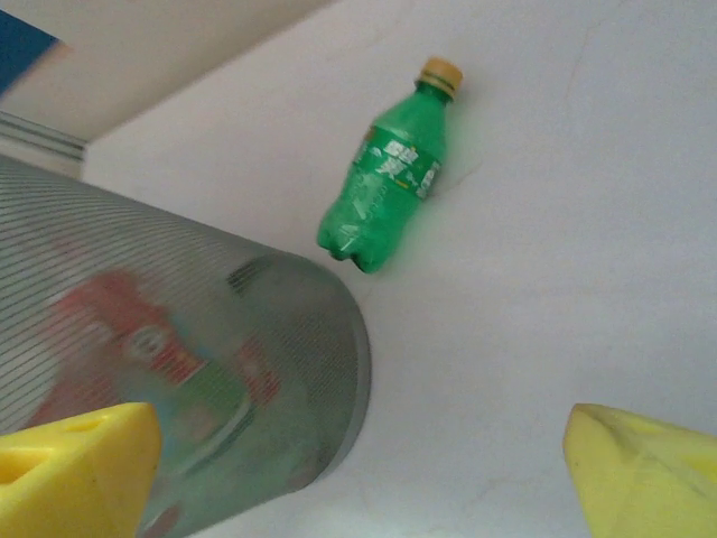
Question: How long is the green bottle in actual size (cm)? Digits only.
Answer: 15.6

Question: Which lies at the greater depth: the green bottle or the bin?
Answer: green bottle

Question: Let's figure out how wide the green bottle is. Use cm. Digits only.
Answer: 6.1

